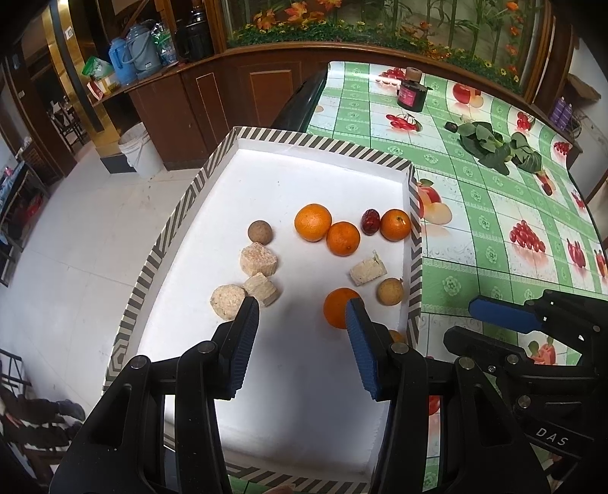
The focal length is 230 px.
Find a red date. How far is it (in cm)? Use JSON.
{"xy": [369, 221], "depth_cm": 21.8}
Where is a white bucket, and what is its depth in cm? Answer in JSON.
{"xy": [139, 150], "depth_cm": 125.1}
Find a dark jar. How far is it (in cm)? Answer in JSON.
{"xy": [411, 91], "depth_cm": 34.6}
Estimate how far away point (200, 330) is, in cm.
17.8
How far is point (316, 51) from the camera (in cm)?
84.9
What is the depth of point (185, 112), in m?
1.05
